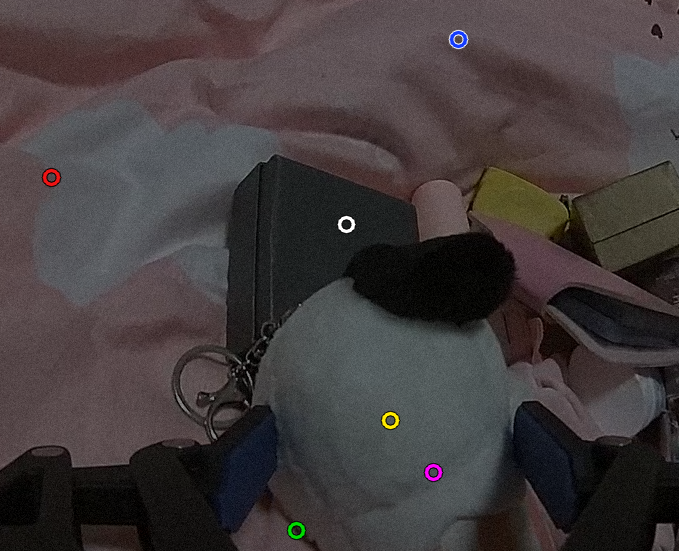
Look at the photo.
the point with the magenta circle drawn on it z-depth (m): 0.134
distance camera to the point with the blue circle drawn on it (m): 0.301
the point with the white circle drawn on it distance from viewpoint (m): 0.233
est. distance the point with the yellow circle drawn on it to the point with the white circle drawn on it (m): 0.113
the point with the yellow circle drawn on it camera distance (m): 0.133
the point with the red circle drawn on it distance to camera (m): 0.220
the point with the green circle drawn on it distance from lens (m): 0.153
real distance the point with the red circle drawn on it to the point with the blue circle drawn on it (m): 0.216
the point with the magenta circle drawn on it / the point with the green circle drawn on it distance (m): 0.045
